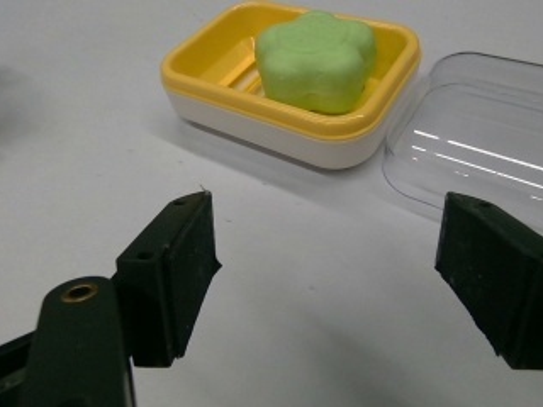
true distance the green flower-shaped soap at [318, 56] to point [143, 116]: 12.6 centimetres
the yellow soap dish at [209, 65]/the green flower-shaped soap at [318, 56] farther from lens: the yellow soap dish
point [531, 167] camera range: 17.0 centimetres
